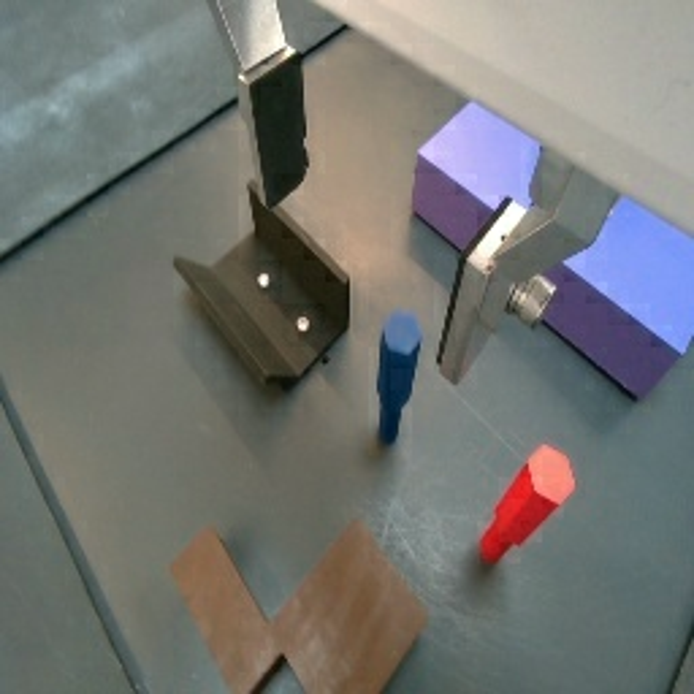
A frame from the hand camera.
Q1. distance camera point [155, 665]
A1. Roughly 256 mm.

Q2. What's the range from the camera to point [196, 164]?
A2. Estimated at 451 mm.

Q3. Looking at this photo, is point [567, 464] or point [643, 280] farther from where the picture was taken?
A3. Point [643, 280], by depth.

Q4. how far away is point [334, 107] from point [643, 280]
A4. Around 342 mm.

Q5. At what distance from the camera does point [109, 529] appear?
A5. Estimated at 290 mm.

